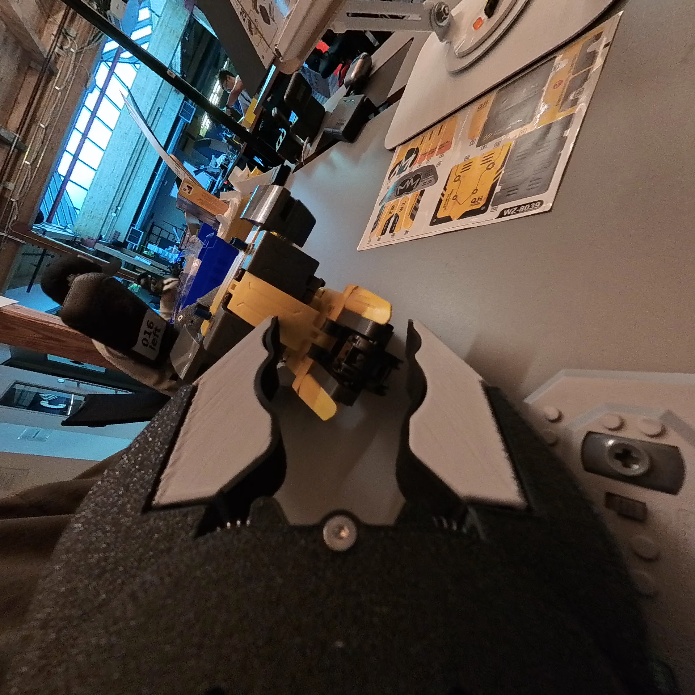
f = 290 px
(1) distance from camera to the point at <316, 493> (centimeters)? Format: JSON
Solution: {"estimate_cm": 23.8}
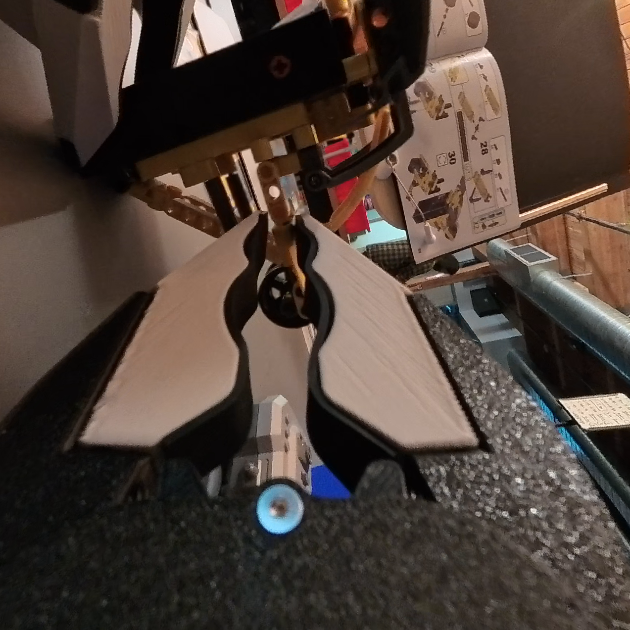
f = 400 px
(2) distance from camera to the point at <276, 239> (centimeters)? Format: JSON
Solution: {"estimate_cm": 14.8}
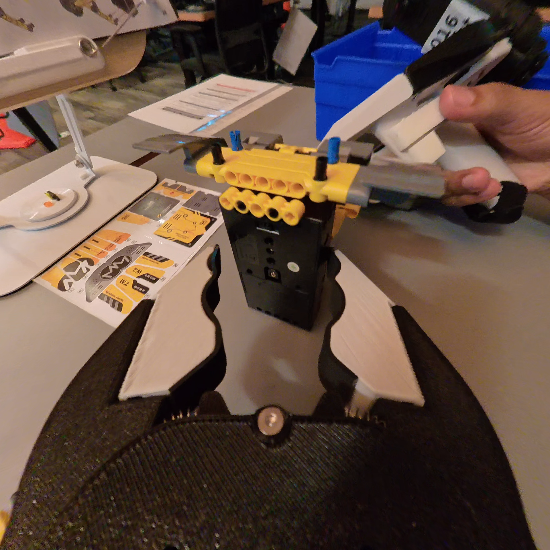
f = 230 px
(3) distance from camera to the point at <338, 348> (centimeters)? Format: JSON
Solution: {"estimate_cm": 7.4}
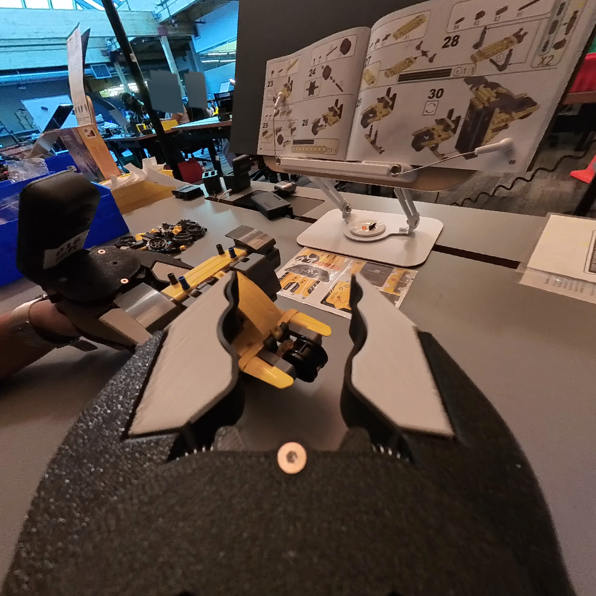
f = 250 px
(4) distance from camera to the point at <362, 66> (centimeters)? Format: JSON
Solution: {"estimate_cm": 28.4}
